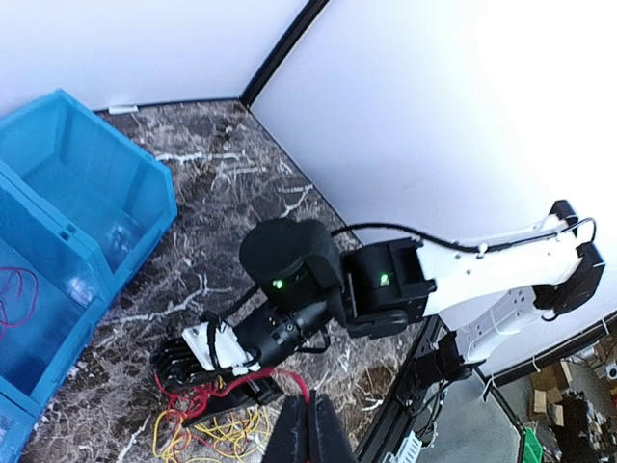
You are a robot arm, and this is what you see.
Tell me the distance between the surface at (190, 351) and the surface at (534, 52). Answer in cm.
73.7 centimeters
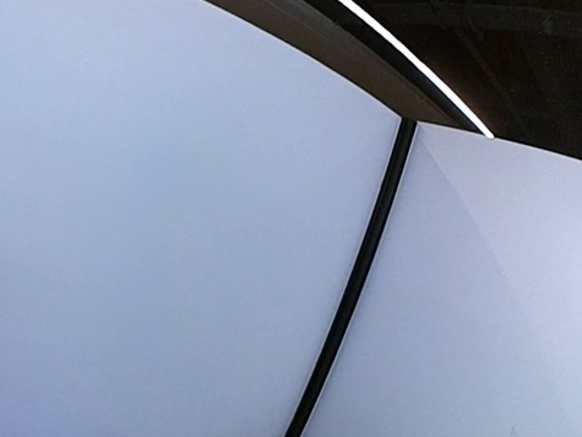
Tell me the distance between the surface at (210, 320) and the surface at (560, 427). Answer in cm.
72.9 centimeters
